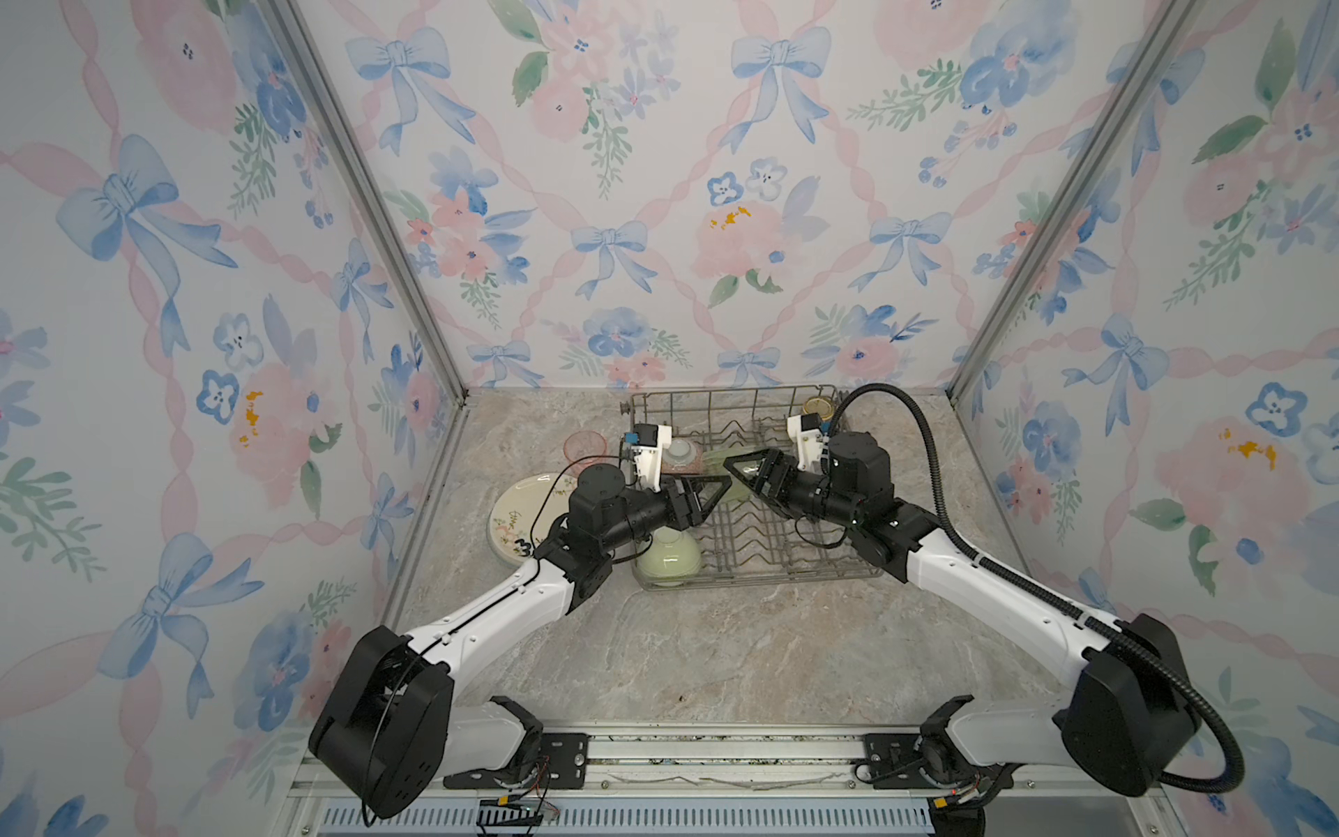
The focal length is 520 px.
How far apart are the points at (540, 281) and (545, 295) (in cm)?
3.1
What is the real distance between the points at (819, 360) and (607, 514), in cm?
77.0
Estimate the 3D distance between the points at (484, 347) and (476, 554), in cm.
47.7
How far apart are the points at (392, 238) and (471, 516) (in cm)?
53.1
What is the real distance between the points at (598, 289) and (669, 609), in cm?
64.1
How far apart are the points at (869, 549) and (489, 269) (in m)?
0.86
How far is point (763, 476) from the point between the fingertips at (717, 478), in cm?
8.5
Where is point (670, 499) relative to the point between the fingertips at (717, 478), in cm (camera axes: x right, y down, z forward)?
-6.8, 2.1, -8.5
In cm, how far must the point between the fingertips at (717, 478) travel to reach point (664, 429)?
11.6
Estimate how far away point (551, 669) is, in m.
0.84
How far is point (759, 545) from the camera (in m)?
0.96
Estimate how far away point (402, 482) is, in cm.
98.7
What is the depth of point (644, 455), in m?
0.70
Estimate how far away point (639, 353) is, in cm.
118.4
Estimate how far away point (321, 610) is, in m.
0.79
